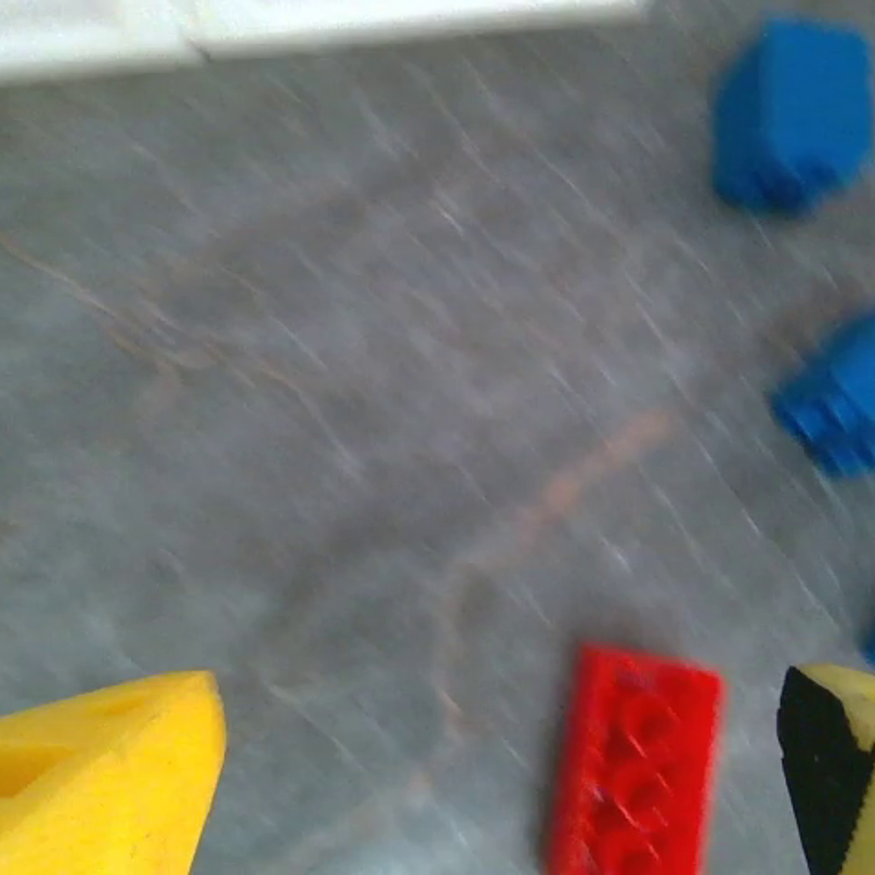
[request] How far must I translate sideways so my jaws align with the red brick at (638, 762)?
A: 3.5 cm left
B: 3.5 cm right
[reply] B
[request] With 10 cm more along my pointing direction, would I still be short of the red brick at (638, 762)?
A: Yes
B: No
[reply] B
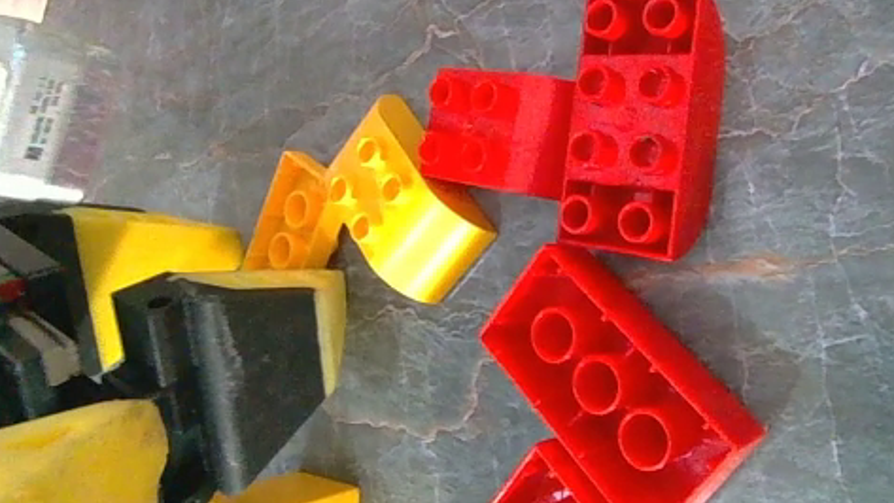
[request] How far must I translate sideways so my jaws align with the studded red brick at (641, 120)?
A: 2.5 cm left
B: 2.5 cm right
[reply] B
[request] With 3.8 cm more along my pointing direction, would I still be short of the studded red brick at (641, 120)?
A: No
B: Yes
[reply] B
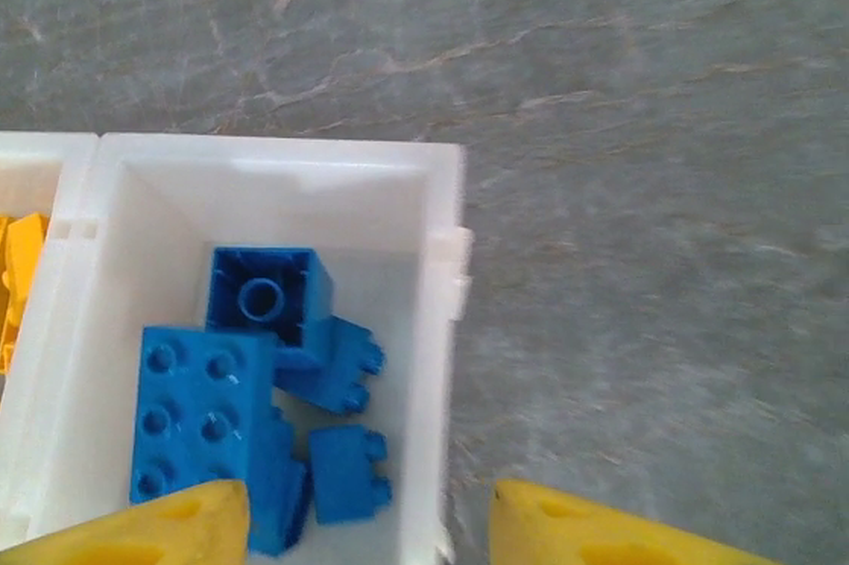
[request] How far must I translate sideways so my jaws align with the blue legos at (204, 398)?
A: 4.3 cm left
B: 4.3 cm right
[reply] A
[request] With 10 cm more along my pointing direction, would I still be short of the blue legos at (204, 398)?
A: No
B: Yes
[reply] A
